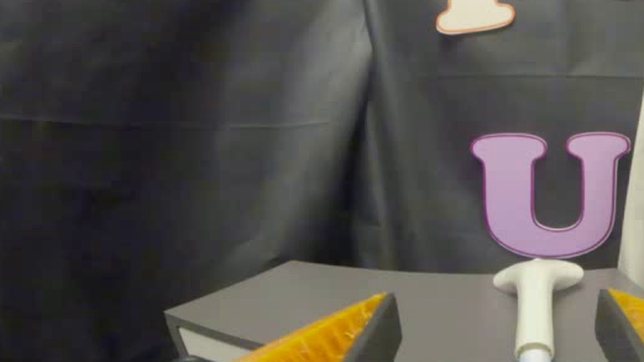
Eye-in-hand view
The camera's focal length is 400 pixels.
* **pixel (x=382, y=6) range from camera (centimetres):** 82
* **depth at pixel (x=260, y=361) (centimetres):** 12
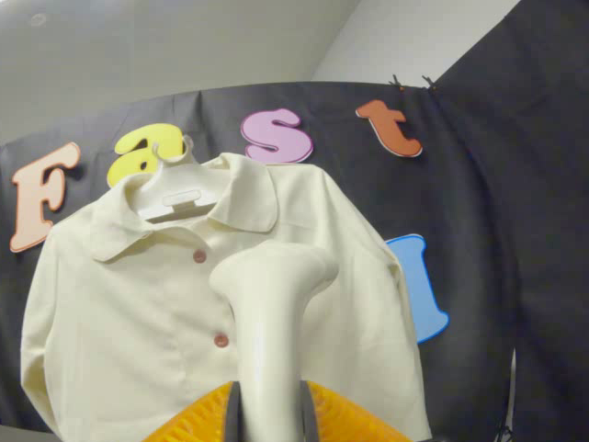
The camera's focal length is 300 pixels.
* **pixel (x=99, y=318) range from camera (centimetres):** 24
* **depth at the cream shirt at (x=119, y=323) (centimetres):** 24
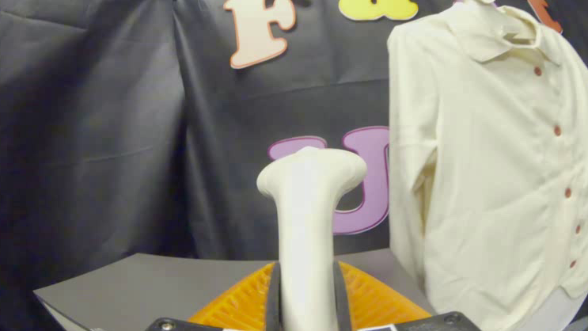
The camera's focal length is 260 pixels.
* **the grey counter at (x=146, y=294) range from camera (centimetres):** 28
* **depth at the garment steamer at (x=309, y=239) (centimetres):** 15
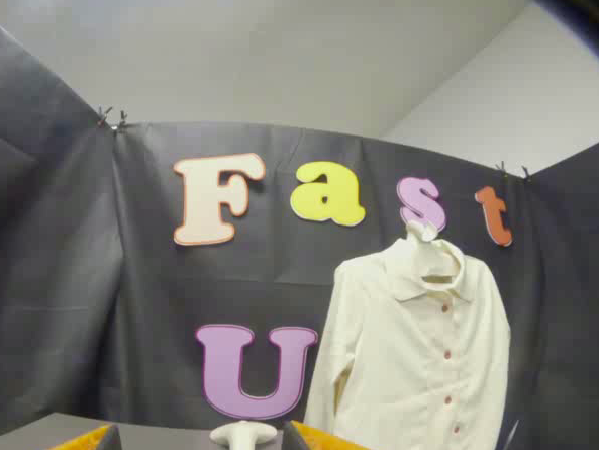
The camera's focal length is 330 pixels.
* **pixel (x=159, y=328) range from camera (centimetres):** 76
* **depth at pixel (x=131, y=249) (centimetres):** 80
